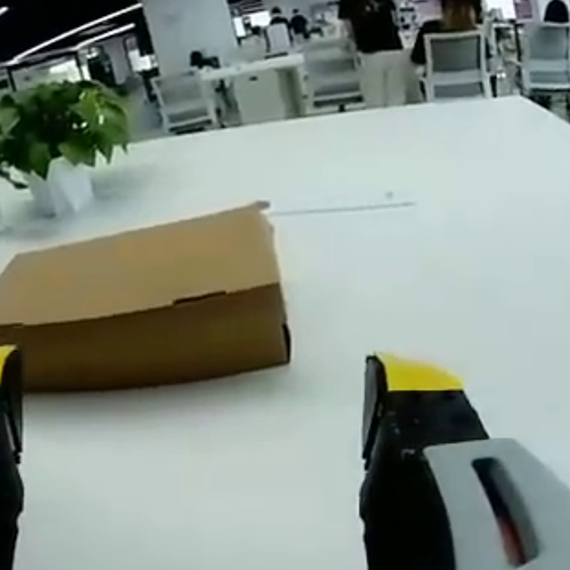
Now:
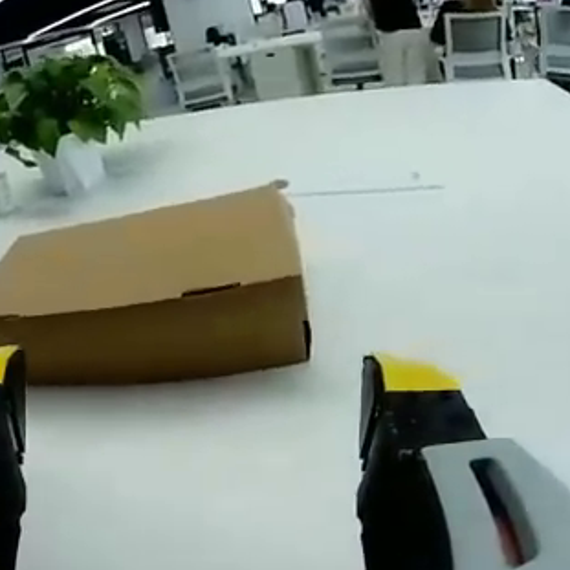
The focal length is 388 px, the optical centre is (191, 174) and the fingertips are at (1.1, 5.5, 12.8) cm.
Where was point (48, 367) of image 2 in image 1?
[45, 373]
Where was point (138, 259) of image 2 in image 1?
[131, 273]
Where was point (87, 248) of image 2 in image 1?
[79, 264]
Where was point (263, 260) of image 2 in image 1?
[246, 273]
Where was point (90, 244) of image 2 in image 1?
[82, 261]
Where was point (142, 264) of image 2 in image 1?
[134, 277]
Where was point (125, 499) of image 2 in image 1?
[120, 493]
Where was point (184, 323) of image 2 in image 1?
[174, 330]
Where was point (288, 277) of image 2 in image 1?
[269, 285]
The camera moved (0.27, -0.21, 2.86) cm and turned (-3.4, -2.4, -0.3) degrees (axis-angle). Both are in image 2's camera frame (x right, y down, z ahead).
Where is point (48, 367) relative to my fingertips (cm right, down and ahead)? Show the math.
In image 1: (45, 373)
Lens distortion: too large to triangulate
Estimated depth ≈ 29.5 cm
Right of the camera ≈ -12.6 cm
Down from the camera ≈ 17.0 cm
Offset = (right, down, depth) − fingertips = (-12.6, 17.0, 29.5) − (1.1, 5.5, 12.8) = (-13.7, 11.5, 16.7) cm
Between the fingers? no
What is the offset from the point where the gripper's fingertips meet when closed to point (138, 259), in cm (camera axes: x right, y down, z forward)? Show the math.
In image 1: (131, 273)
Lens distortion: too large to triangulate
Estimated depth ≈ 31.3 cm
Right of the camera ≈ -4.4 cm
Down from the camera ≈ 7.0 cm
Offset = (right, down, depth) − fingertips = (-4.4, 7.0, 31.3) − (1.1, 5.5, 12.8) = (-5.5, 1.5, 18.5) cm
Between the fingers? no
